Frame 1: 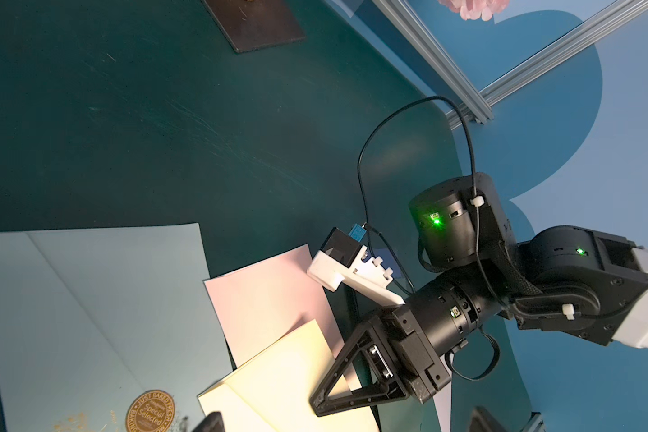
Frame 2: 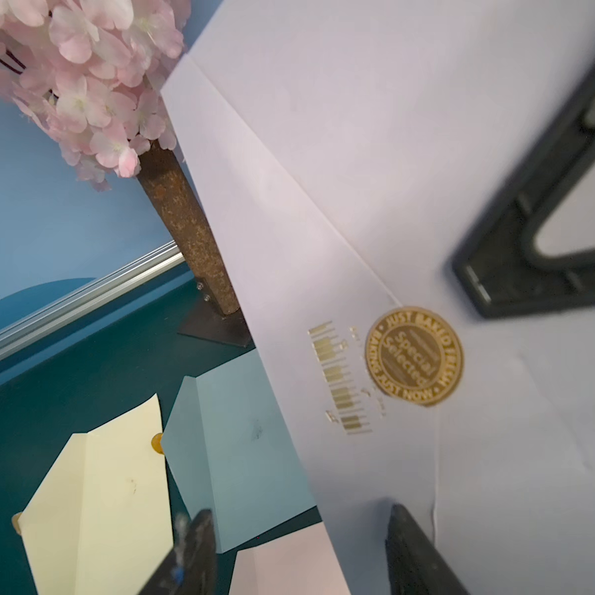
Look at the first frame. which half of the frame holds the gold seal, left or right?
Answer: left
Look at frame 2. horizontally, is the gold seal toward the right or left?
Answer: right
